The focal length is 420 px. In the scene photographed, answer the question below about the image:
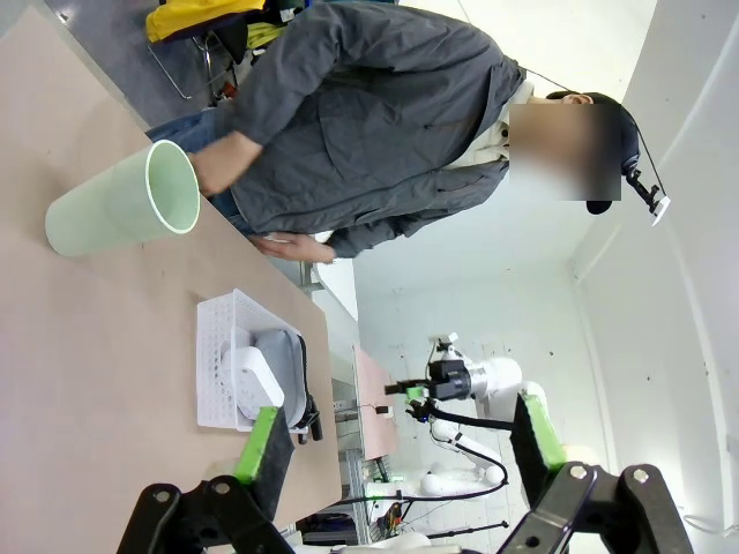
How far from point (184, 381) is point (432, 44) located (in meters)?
0.654

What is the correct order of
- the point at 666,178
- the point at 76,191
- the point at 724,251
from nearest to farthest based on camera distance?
the point at 76,191, the point at 724,251, the point at 666,178

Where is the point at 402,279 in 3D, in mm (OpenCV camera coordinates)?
(235, -172, 4044)

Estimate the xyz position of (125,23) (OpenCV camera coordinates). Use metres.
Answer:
(-1.291, -1.398, 1.514)

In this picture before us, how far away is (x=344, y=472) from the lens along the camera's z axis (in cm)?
209.8

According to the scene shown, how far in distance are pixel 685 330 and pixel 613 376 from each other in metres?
1.180

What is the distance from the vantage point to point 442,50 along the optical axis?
614 millimetres

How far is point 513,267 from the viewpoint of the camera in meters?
3.933

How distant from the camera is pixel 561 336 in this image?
11.983 feet

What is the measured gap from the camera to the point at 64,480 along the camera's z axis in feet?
0.960

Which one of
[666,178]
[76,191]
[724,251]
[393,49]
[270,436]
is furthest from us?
[666,178]

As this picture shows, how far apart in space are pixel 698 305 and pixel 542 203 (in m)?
1.562

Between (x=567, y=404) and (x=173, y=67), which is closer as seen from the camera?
(x=173, y=67)

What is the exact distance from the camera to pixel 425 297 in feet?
12.899

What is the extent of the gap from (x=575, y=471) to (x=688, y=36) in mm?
2608

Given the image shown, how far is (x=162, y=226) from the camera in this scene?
317mm

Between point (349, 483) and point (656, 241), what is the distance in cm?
243.8

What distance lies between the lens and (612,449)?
3112 millimetres

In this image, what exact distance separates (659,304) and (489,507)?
2.074 m

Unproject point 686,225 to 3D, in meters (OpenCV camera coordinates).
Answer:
(1.813, -0.423, 1.962)

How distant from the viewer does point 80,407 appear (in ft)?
1.124

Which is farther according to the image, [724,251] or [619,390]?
[619,390]

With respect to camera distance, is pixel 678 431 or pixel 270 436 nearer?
pixel 270 436
